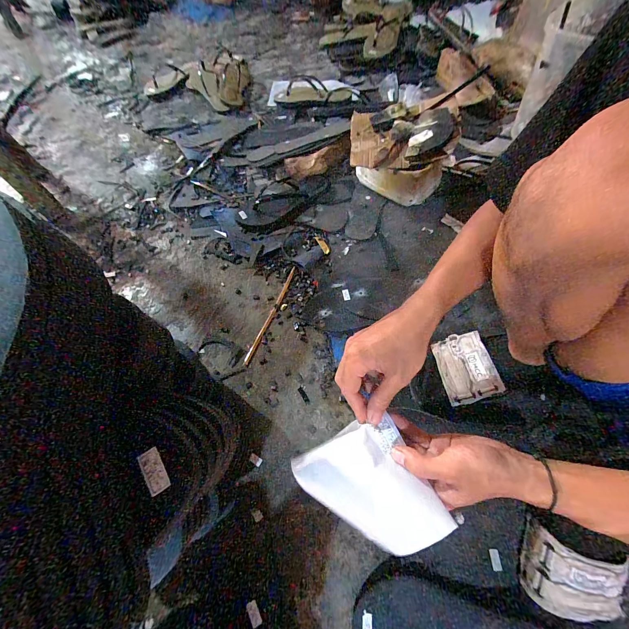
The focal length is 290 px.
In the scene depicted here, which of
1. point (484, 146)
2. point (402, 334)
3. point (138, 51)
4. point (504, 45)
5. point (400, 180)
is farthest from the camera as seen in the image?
point (138, 51)

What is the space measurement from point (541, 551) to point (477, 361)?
241mm

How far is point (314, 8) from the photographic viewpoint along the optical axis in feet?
2.850

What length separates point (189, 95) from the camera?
890mm

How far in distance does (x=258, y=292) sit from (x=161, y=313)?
0.204m

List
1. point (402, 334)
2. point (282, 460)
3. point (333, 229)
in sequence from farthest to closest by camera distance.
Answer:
1. point (333, 229)
2. point (282, 460)
3. point (402, 334)

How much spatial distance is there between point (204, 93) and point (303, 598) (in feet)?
3.889

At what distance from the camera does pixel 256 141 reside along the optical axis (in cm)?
78.8

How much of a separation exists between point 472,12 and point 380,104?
56.5cm

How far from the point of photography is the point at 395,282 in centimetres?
58.4

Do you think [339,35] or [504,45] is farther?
[339,35]

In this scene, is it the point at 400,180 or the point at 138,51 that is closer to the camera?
the point at 400,180

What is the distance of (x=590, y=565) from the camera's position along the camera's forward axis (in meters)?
0.331

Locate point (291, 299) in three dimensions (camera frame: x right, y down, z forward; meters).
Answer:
(-0.047, -0.032, 0.605)

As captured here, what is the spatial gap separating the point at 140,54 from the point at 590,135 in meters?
1.337

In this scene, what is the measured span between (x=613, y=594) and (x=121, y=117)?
4.643 feet

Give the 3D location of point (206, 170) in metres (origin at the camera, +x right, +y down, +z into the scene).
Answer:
(-0.281, -0.375, 0.752)

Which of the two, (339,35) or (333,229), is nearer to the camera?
(333,229)

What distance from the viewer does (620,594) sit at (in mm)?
339

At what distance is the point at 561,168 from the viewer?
6.60 inches

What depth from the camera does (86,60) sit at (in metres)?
1.038

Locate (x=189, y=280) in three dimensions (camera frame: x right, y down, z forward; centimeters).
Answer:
(-27.6, -7.6, 64.0)

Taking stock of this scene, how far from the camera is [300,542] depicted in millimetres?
425
